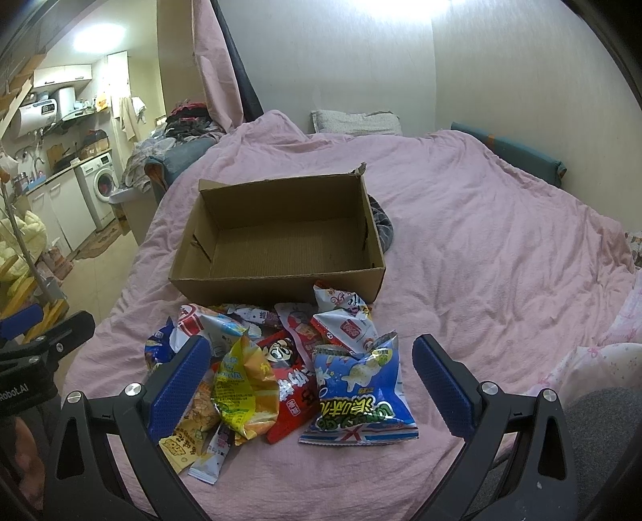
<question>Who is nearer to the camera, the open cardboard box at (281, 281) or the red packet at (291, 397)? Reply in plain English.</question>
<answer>Looks like the red packet.</answer>
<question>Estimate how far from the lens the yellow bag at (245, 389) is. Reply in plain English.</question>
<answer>It's about 17.6cm away.</answer>
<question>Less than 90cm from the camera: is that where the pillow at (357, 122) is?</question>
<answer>Nope</answer>
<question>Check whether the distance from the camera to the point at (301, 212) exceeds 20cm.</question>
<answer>Yep</answer>
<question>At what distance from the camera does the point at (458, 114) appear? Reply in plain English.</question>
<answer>That's 122.4cm.</answer>
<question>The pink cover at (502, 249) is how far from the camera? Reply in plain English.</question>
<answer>39.8cm.</answer>
